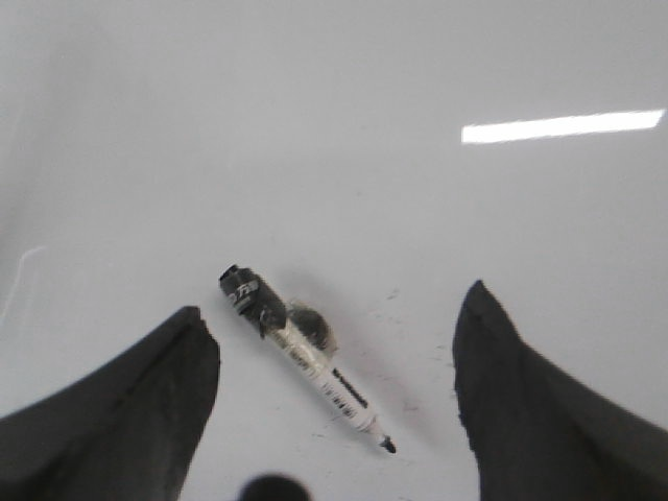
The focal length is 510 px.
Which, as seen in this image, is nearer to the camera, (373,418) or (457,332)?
(457,332)

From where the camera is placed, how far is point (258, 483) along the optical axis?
324 millimetres

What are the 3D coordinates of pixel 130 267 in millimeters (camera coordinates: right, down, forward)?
(-125, 25, 314)

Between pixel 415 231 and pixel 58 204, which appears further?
pixel 58 204

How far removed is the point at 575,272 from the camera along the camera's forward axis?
27.4cm

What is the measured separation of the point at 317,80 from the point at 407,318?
0.142m

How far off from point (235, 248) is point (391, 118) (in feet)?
0.385

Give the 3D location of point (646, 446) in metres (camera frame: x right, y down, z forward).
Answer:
(0.042, 0.030, 0.069)

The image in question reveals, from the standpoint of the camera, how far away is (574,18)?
25.3cm

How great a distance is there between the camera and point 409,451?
0.304m

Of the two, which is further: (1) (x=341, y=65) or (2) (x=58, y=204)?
(2) (x=58, y=204)

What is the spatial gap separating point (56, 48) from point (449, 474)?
13.25 inches

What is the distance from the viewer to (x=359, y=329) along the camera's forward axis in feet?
0.976

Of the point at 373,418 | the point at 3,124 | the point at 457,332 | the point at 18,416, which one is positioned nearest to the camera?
the point at 18,416

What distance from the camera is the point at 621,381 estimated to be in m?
0.279

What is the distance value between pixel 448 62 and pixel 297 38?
8.0cm

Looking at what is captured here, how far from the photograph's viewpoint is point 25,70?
30.4 cm

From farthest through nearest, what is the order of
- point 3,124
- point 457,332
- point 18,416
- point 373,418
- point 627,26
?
point 3,124
point 373,418
point 627,26
point 457,332
point 18,416

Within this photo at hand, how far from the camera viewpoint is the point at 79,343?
0.329m

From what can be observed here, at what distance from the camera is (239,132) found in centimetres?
28.9

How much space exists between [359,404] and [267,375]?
62 mm

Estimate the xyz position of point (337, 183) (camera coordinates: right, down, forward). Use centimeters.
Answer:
(0.2, -2.5, 28.6)

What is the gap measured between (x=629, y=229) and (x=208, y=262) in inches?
9.14
